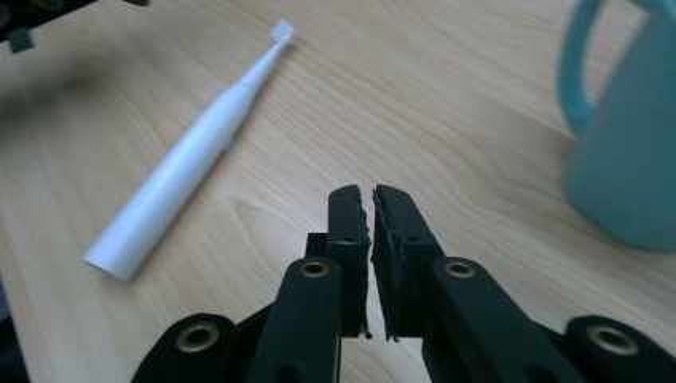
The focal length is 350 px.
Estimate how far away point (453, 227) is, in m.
0.19
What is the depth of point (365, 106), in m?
0.25
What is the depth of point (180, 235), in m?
0.20
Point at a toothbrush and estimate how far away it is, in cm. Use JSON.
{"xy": [120, 249], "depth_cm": 18.1}
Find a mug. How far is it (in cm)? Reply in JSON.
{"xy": [620, 171], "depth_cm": 14.8}
